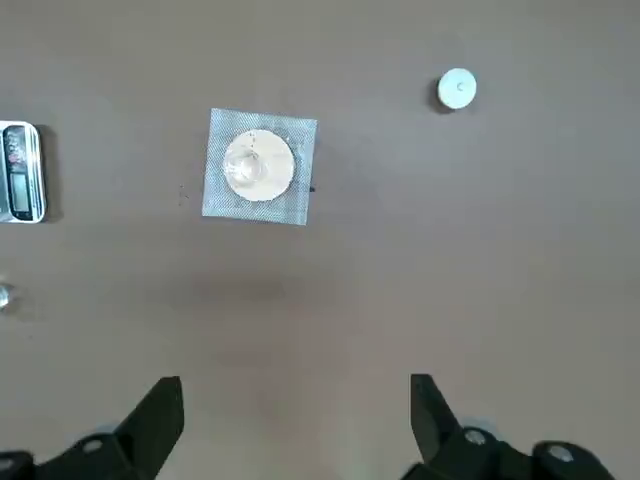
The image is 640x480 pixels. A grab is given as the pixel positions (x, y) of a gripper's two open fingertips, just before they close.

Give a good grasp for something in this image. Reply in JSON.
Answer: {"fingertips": [[437, 71], [464, 113]]}

